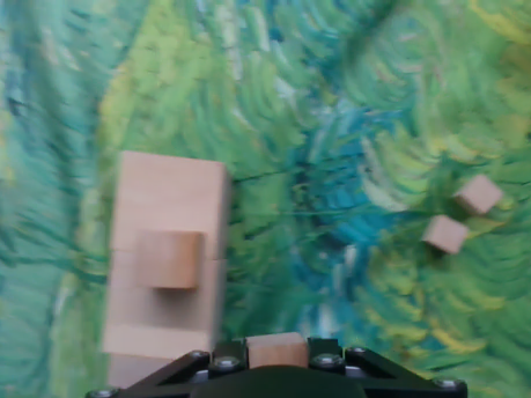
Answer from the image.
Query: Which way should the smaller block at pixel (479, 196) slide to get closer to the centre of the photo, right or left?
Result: Left
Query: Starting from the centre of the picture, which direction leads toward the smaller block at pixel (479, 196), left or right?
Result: Right
